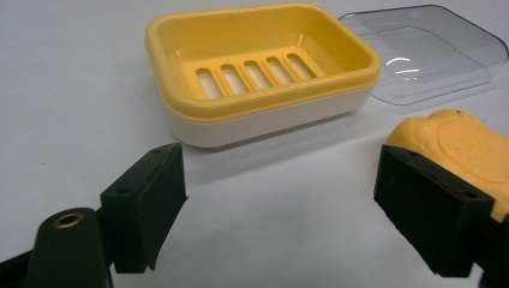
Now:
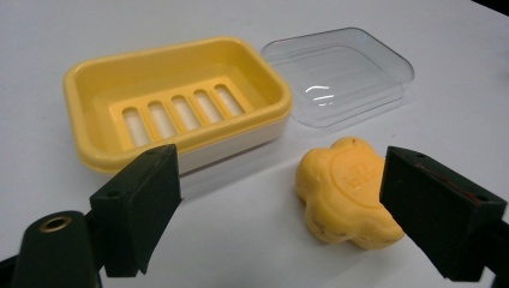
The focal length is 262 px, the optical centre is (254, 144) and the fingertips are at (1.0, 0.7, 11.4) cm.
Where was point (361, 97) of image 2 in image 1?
[443, 78]
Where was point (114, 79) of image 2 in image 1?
[191, 38]
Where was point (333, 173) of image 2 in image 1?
[441, 142]
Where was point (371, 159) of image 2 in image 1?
[483, 131]
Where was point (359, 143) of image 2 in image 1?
[465, 115]
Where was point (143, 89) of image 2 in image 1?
[217, 51]
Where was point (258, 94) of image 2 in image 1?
[335, 63]
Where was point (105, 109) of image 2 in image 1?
[179, 68]
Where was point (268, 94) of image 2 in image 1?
[349, 62]
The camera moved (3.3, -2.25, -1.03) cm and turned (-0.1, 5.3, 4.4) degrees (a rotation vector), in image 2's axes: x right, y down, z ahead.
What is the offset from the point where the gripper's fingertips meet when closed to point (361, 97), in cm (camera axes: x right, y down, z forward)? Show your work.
Match in image 1: (443, 78)
Lens distortion: small
Corrected for the turn = (443, 78) rotated by (0.1, -5.3, -4.4) degrees = (403, 69)
Disparity in x = 403 - 361 = 42 px
Pixels from centre = 403 - 254 = 149 px
Depth = (focal length * move right - pixels from centre * move ahead) / disparity = (262 * 3.3 - 149 * (-1.03)) / 42 = (864.6 - (-153.47)) / 42 = 1018.07 / 42 = 24.2 cm
Right of the camera = (x - centre x) * depth / focal length = (361 - 254) * 24.2 / 262 = 9.9 cm
Down from the camera = (y - centre y) * depth / focal length = (97 - 144) * 24.2 / 262 = -4.3 cm
Offset = (right, down, depth) - fingertips = (9.9, -4.3, 24.2) - (1.0, 0.7, 11.4) = (8.9, -5.0, 12.8) cm
Between the fingers? no
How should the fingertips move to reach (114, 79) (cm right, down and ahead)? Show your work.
Match in image 1: (191, 38)
Lens distortion: small
Corrected for the turn = (191, 38) rotated by (0.1, -5.3, -4.4) degrees = (156, 41)
Disparity in x = 156 - 114 = 42 px
Pixels from centre = 156 - 254 = -98 px
Depth = (focal length * move right - pixels from centre * move ahead) / disparity = (262 * 3.3 - (-98) * (-1.03)) / 42 = (864.6 - 100.94) / 42 = 763.66 / 42 = 18.2 cm
Right of the camera = (x - centre x) * depth / focal length = (114 - 254) * 18.2 / 262 = -9.7 cm
Down from the camera = (y - centre y) * depth / focal length = (79 - 144) * 18.2 / 262 = -4.5 cm
Offset = (right, down, depth) - fingertips = (-9.7, -4.5, 18.2) - (1.0, 0.7, 11.4) = (-10.7, -5.2, 6.8) cm
Between the fingers? no
